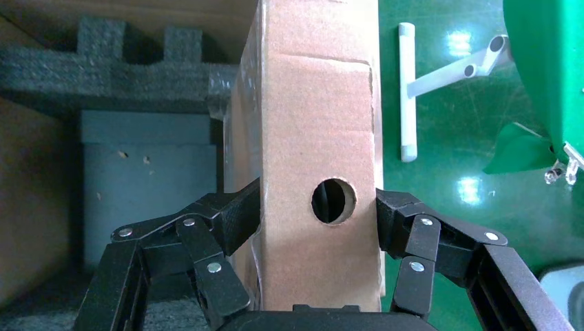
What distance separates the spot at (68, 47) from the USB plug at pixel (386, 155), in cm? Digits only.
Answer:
USB plug not found
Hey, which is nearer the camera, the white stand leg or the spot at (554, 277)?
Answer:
white stand leg
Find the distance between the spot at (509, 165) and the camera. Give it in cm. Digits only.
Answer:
66.7
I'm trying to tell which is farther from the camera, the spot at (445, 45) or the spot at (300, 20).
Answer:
spot at (445, 45)
